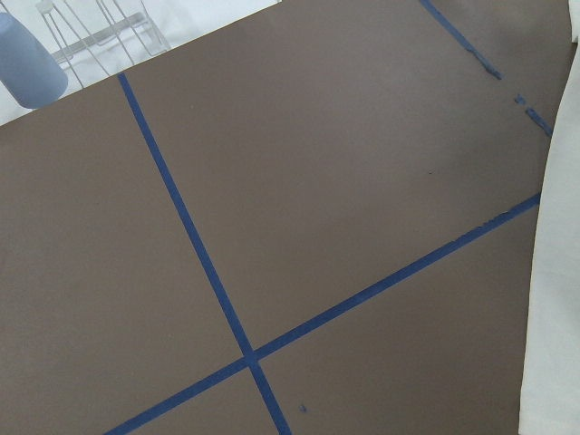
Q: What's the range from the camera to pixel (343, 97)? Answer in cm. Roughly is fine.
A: 51 centimeters
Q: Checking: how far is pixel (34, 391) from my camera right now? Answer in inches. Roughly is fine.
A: 16 inches
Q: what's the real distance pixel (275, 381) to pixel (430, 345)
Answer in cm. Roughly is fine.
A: 15 centimeters
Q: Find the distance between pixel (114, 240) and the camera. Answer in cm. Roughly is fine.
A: 46 centimeters
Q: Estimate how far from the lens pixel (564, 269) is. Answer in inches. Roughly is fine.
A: 16 inches
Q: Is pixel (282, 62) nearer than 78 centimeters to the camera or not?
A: yes
